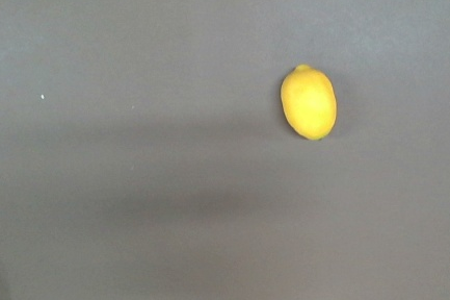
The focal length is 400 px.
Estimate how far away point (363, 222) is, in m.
0.560
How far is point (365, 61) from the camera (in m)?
0.509
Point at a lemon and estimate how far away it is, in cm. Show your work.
Pixel: (307, 91)
Endpoints: (301, 64), (317, 139)
Apparent size = √((317 - 301)² + (139 - 64)²) = 77 px
Actual size ≈ 9.3 cm
Distance from the camera = focal length · actual size / apparent size = 400 · 9.3 / 77 = 48.3 cm
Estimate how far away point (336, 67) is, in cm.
51.0
